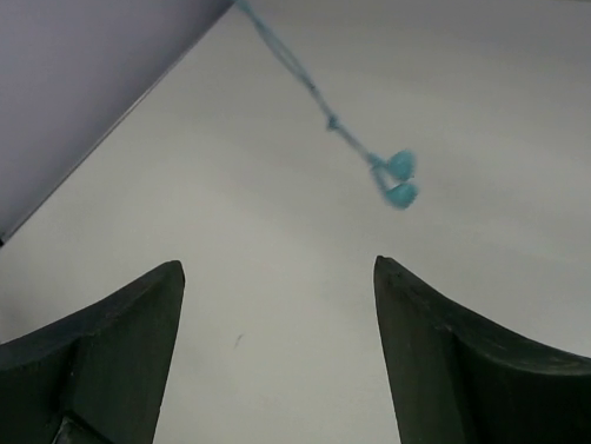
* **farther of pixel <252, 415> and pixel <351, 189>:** Pixel <351, 189>
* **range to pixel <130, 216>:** 0.60 m
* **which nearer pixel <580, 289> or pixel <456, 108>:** Pixel <580, 289>
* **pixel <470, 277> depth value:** 0.38 m
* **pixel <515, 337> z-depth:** 0.09 m
